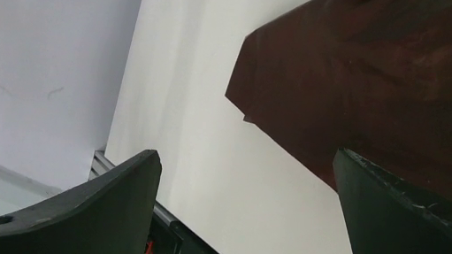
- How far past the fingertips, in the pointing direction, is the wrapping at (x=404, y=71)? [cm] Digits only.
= 11.2
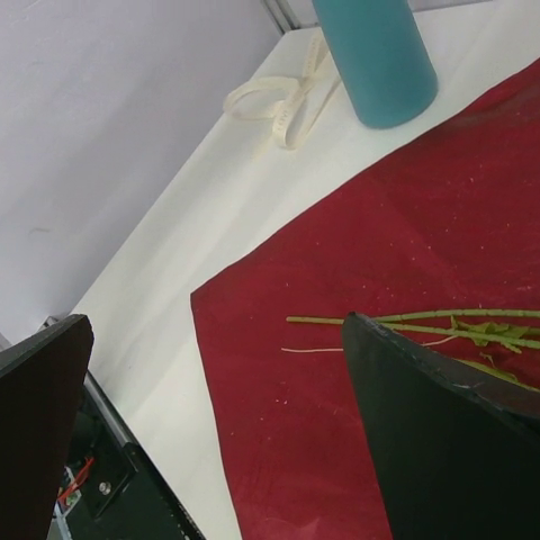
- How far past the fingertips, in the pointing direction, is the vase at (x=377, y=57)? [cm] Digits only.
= 39.3
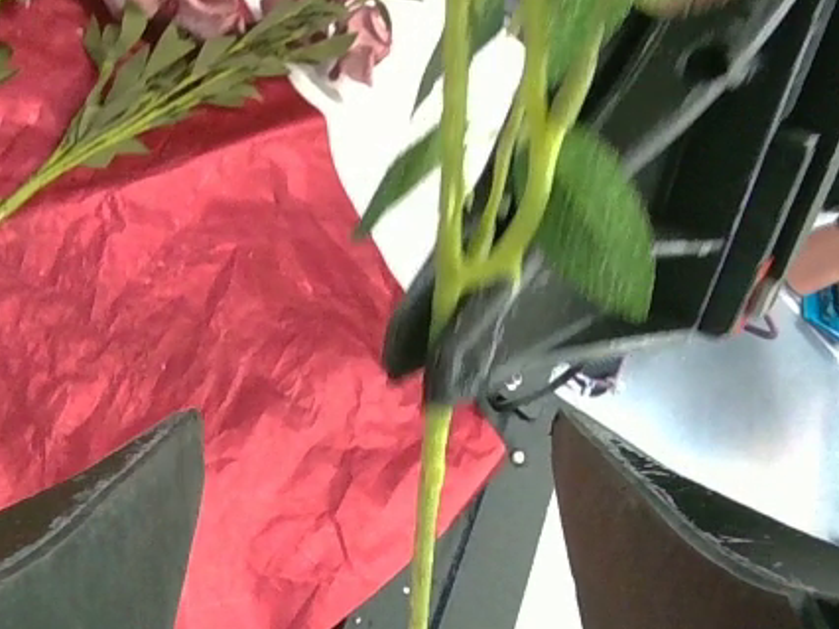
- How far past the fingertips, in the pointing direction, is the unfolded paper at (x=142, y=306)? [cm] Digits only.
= 19.7
